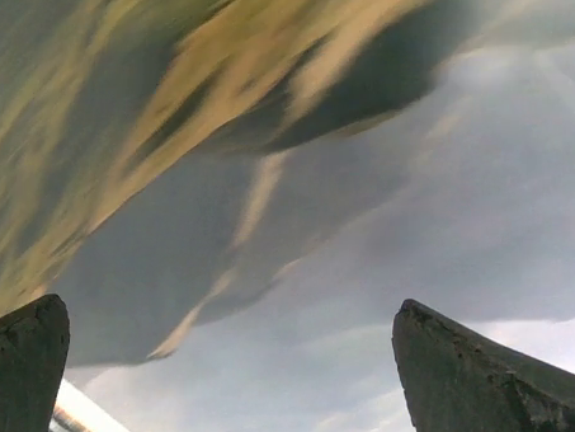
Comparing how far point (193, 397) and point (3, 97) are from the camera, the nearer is point (3, 97).
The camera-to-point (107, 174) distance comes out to 17.2 cm.
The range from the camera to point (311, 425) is 23.4 cm.
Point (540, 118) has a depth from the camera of 15.3 cm.
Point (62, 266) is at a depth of 19.5 cm.
